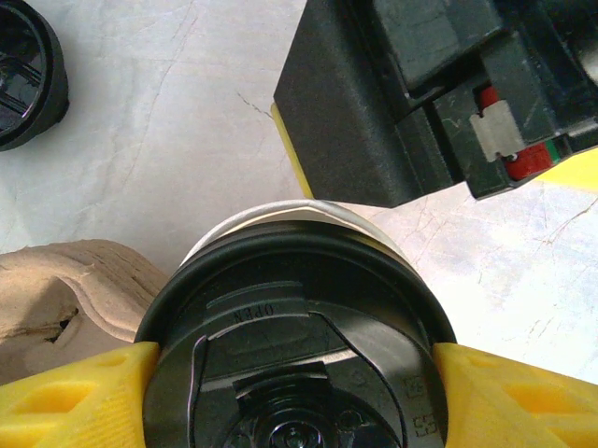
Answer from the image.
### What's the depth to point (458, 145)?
I'd estimate 7.6 centimetres.

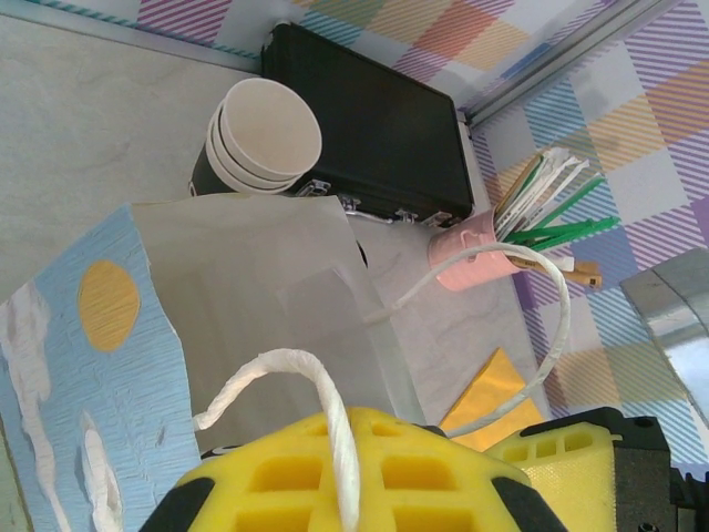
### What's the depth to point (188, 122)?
I'd estimate 47.2 centimetres.

